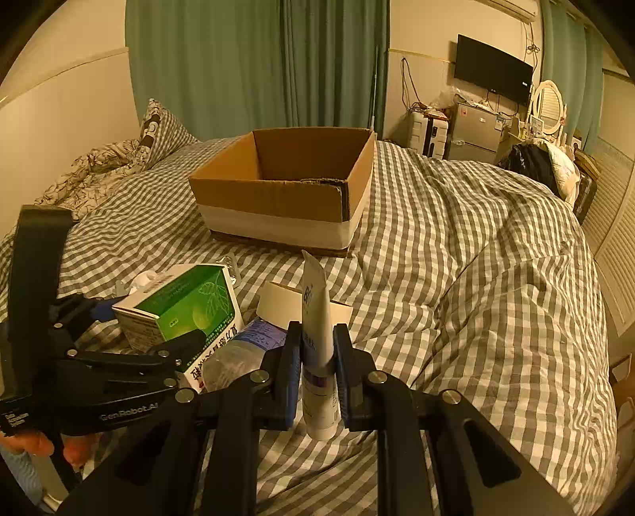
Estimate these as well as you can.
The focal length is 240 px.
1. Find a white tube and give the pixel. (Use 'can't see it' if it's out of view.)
(318, 337)
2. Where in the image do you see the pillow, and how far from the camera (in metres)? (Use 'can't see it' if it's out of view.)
(118, 159), 0.548 meters
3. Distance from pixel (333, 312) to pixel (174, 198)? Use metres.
0.439 meters
